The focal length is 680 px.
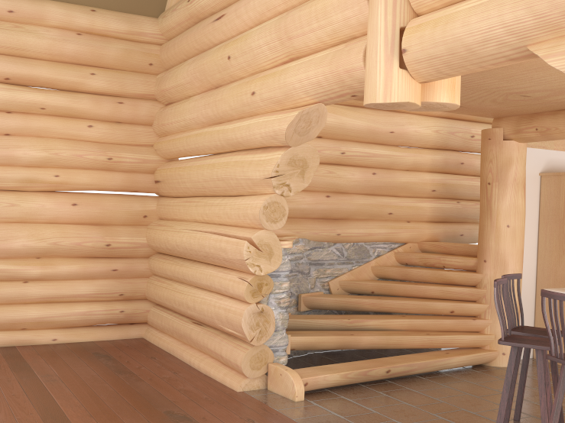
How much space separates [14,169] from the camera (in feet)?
28.1

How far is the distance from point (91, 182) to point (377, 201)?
3790mm

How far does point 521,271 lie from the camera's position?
827 centimetres

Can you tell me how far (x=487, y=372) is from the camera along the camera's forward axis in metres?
7.80

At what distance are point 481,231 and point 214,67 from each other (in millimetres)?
3803

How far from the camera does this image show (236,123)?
709cm

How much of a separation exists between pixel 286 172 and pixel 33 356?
394cm

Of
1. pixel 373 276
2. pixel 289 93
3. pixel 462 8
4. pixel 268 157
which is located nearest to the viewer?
pixel 462 8

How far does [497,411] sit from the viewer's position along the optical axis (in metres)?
6.27

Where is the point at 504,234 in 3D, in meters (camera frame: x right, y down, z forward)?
(2.70, 0.28, 8.20)

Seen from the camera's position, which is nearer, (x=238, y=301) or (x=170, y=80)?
(x=238, y=301)

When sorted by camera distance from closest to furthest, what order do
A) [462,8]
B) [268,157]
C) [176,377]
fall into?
[462,8]
[268,157]
[176,377]

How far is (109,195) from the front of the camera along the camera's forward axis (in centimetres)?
927

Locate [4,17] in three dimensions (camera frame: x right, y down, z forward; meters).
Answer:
(-3.40, -2.38, 8.44)

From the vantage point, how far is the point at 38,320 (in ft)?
28.5

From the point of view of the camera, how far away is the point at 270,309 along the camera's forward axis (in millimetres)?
6776

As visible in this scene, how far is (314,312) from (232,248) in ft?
7.21

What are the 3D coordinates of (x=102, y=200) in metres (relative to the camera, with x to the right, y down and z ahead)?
(-2.41, -0.15, 9.15)

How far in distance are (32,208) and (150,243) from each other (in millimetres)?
1556

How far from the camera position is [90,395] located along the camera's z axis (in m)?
6.46

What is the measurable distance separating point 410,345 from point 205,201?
293 centimetres

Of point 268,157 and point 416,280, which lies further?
point 416,280
